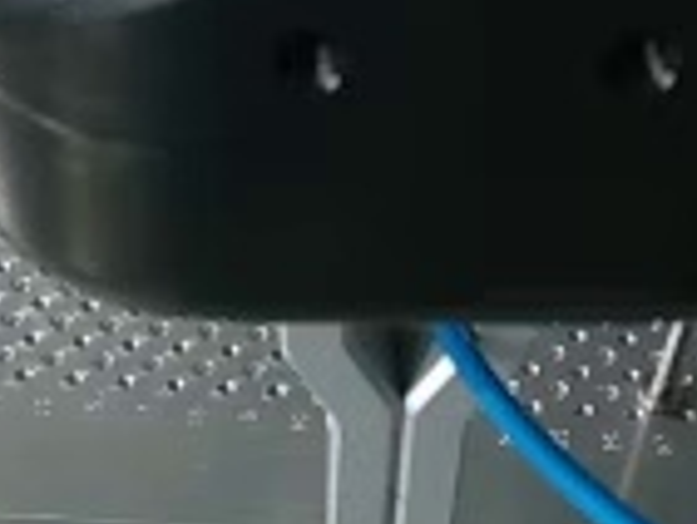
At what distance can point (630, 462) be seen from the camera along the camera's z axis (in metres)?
0.568

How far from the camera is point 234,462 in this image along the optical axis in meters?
0.557

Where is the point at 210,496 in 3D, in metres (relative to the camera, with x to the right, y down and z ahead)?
(-0.051, 0.086, 0.544)

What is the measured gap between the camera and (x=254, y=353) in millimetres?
600

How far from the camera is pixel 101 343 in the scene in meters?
0.599

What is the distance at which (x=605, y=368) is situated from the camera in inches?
23.74

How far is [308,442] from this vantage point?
56.6 centimetres

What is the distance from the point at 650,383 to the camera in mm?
598

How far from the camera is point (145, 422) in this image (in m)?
0.569

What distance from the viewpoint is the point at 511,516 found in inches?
21.50
